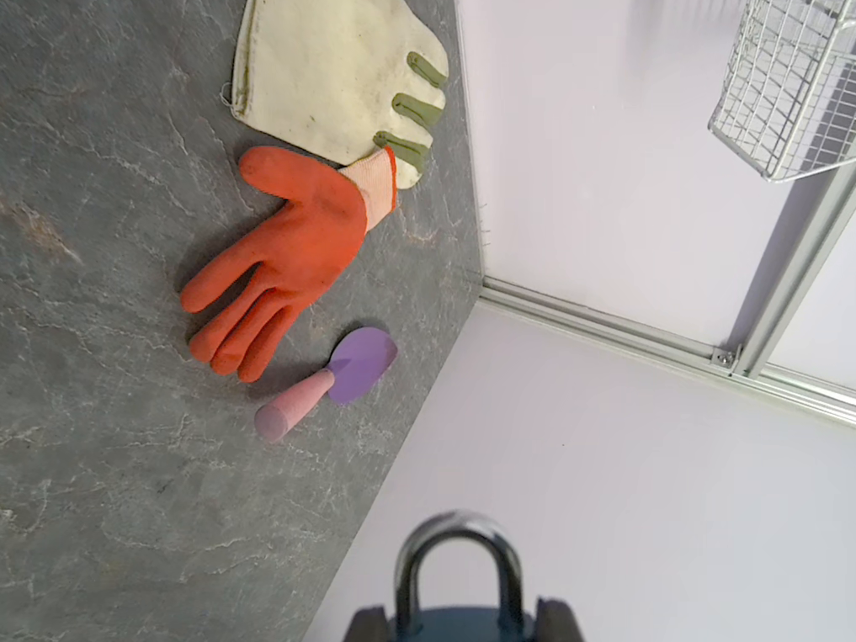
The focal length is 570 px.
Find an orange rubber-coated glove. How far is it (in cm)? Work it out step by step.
Pixel: (300, 250)
Edge pixels: (225, 373), (319, 162)
Size in pixels = √((319 - 225)² + (373 - 162)²) = 231 px
True size ≈ 15.1 cm
Distance from the camera = focal length · true size / size in pixels = 570 · 15.1 / 231 = 37.3 cm
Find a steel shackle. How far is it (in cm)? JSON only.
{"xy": [474, 527], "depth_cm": 9.3}
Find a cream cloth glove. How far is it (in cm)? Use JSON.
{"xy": [339, 78], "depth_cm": 40.8}
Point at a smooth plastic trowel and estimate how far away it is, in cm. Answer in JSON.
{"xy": [362, 358], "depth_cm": 55.3}
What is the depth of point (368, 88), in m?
0.432
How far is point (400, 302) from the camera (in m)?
0.624
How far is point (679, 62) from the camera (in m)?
0.543
